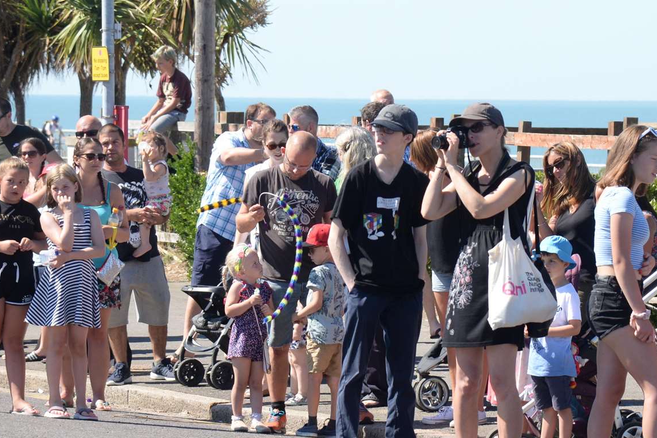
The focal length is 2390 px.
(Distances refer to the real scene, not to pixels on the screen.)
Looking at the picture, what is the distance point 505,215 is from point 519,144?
15896 mm

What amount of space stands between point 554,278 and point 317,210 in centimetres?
215

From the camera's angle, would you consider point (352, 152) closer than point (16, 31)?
Yes

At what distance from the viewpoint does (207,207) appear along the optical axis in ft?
63.5

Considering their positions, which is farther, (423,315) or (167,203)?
(423,315)

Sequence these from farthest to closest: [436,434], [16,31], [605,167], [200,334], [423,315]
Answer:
[16,31] > [423,315] > [200,334] > [436,434] > [605,167]

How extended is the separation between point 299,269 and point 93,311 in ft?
5.46

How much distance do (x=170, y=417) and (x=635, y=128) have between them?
6948mm

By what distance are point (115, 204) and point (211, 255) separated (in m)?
1.50

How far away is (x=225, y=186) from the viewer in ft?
64.2

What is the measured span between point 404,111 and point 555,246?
7.02 feet

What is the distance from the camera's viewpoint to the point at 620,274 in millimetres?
11757

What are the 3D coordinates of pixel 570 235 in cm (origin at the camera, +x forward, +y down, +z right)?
(1590, 11, 162)

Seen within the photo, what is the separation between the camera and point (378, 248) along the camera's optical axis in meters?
13.0

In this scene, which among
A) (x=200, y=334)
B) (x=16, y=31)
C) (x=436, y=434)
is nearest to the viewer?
(x=436, y=434)

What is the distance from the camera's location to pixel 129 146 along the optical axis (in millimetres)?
41893

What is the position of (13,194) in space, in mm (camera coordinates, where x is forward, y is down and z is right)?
(17059, -173, -2243)

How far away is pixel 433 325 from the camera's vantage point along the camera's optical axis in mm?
18867

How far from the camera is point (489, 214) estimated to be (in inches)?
473

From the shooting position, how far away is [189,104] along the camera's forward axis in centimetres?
3172

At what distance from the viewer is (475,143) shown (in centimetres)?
1234

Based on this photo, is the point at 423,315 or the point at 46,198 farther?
the point at 423,315

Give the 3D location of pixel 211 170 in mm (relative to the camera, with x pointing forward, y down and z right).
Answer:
(19753, -404, -967)
